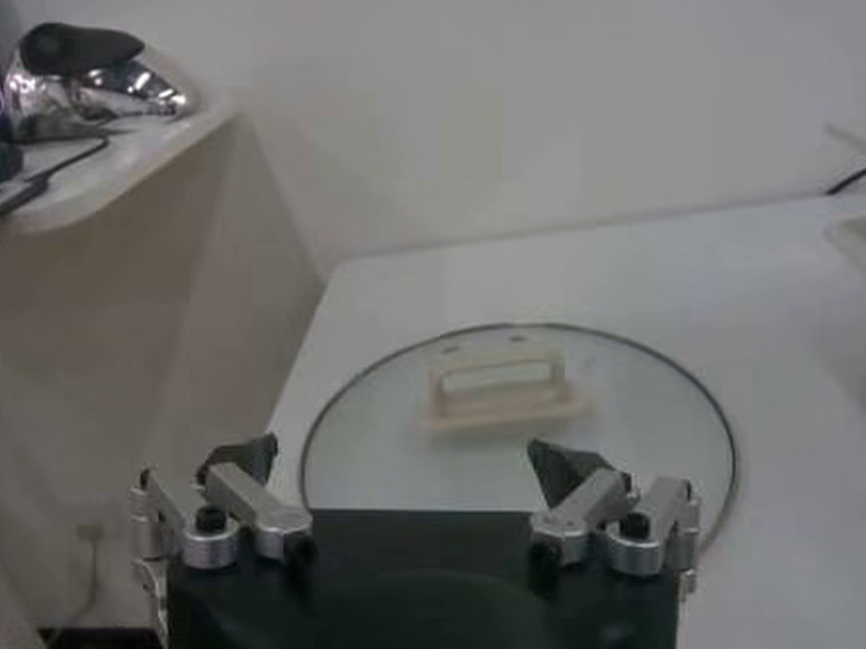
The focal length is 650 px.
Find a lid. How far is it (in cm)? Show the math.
Pixel: (419, 438)
Opposite edges: (327, 407), (734, 441)
Size in pixels = √((734 − 327)² + (441 − 407)²) = 408 px
Physical size ≈ 28.4 cm
Depth = focal length × physical size ÷ size in pixels = 650 × 28.4 ÷ 408 = 45.2 cm
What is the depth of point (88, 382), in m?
0.92
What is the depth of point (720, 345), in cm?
48.3
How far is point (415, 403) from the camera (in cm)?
49.1
